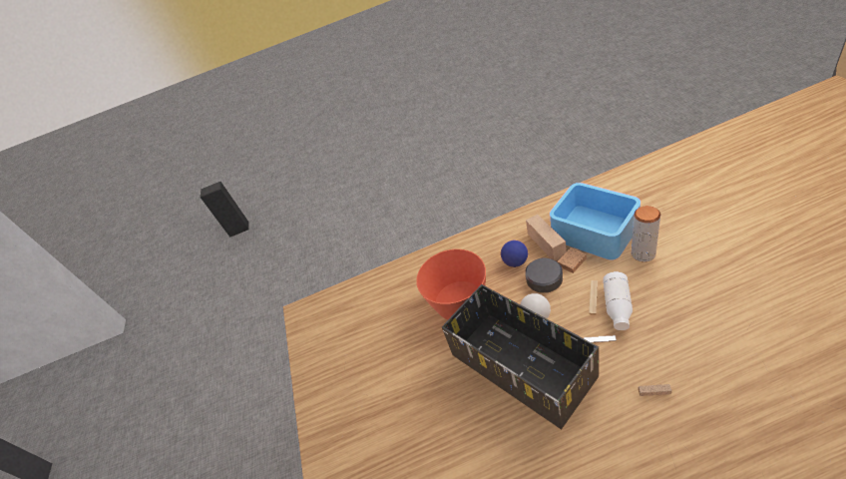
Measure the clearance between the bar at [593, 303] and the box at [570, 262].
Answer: Around 4.6 centimetres.
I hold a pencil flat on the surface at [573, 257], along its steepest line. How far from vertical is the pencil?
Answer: Around 89 degrees.
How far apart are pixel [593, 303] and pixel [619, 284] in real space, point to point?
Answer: Around 7.2 centimetres.
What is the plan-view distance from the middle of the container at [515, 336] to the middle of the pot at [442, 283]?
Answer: Around 22.8 centimetres.
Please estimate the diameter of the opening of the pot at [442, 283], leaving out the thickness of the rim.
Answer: Around 15.8 centimetres.
